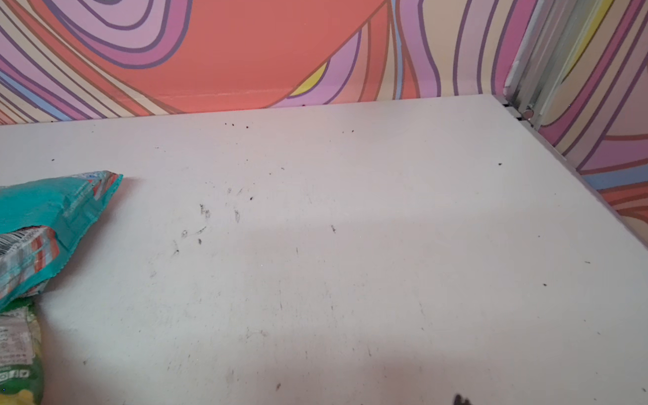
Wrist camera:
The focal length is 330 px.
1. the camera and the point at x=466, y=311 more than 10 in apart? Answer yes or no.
no
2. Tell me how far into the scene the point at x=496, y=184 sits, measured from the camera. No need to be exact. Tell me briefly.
Around 11 in.
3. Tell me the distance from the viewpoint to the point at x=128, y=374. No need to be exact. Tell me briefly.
Depth: 6 in.
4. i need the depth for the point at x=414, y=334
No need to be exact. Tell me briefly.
7 in from the camera.
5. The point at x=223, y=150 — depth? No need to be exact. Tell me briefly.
The depth is 12 in.
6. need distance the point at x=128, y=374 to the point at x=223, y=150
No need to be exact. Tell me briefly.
8 in or so.
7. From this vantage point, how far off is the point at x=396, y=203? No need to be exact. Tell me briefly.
That's 11 in.
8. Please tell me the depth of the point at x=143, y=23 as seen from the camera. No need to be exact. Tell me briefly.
That's 14 in.
